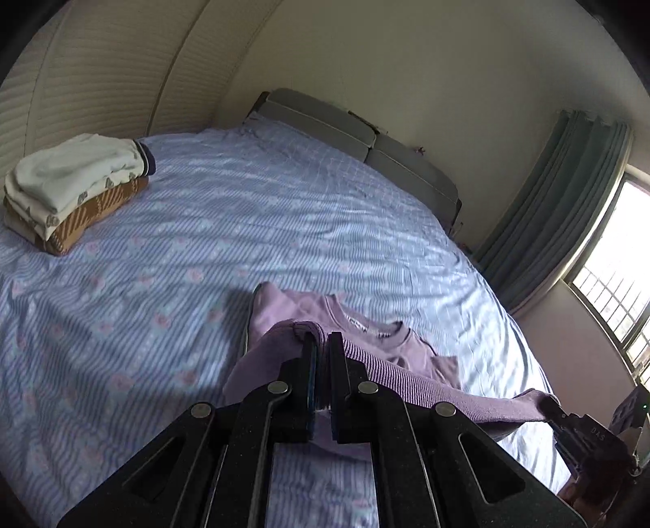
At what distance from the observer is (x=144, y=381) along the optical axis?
0.17 meters

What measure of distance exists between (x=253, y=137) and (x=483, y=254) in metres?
2.35

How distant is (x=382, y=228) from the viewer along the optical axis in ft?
2.66

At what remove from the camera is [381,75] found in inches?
62.13

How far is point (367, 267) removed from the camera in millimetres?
514

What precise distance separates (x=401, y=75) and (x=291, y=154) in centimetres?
145.1

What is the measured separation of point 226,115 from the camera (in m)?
1.79

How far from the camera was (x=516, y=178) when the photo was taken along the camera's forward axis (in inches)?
73.69

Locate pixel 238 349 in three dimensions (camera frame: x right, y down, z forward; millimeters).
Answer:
(-91, 80, 253)

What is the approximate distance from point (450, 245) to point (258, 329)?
5.043 feet

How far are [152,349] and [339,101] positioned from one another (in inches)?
86.56

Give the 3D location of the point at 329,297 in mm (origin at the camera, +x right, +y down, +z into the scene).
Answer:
(12, 33, 383)

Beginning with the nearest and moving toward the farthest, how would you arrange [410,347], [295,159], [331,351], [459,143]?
[331,351] < [410,347] < [295,159] < [459,143]

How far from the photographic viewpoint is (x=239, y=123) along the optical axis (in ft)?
6.07

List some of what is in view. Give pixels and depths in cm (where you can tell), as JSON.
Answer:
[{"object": "purple sweatshirt", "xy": [354, 337]}, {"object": "grey headboard", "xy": [358, 142], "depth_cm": 168.3}, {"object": "bed", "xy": [284, 228], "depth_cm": 48.4}]

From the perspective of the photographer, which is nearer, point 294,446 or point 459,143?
point 294,446

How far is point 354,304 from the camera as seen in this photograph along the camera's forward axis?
41.3 centimetres

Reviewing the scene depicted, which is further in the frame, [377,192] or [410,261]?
[377,192]
